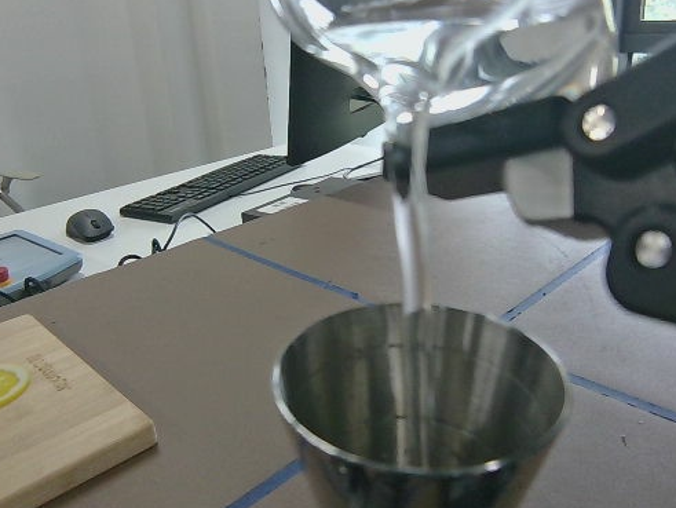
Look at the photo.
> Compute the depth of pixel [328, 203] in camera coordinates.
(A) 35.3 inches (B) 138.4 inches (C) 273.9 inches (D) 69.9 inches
A
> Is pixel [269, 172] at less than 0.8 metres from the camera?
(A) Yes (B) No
B
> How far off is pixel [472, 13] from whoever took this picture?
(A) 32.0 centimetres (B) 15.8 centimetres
B
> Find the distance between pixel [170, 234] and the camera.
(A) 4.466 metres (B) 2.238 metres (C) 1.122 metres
C
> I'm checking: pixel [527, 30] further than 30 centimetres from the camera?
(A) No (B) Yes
A
